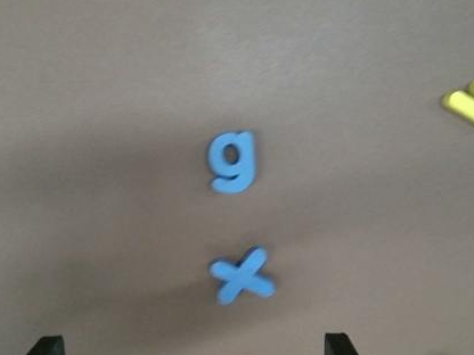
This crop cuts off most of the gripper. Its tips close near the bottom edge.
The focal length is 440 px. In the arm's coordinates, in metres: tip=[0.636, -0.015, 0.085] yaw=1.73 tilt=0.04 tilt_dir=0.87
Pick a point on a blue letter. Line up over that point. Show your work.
Blue letter: pixel (236, 175)
Going straight down, the gripper lands at: (200, 263)
Gap right in the image: about 0.021 m
Gap up in the image: about 0.050 m
Image right, in the arm's axes = (cos(yaw), sin(yaw)) = (cos(1.73), sin(1.73)) = (-0.159, 0.987)
Image up, in the arm's axes = (-sin(yaw), cos(yaw)) = (-0.987, -0.159)
Move = gap right * image right + gap up * image up = 0.021 * (-0.159, 0.987) + 0.050 * (-0.987, -0.159) = (-0.053, 0.013) m
Target = tip + move = (0.636, -0.015) + (-0.053, 0.013) = (0.583, -0.002) m
Distance to move = sqrt((-0.053)^2 + 0.013^2) = 0.055 m
Lined up already (within 0.02 m)? 0.055 >= 0.02, so no
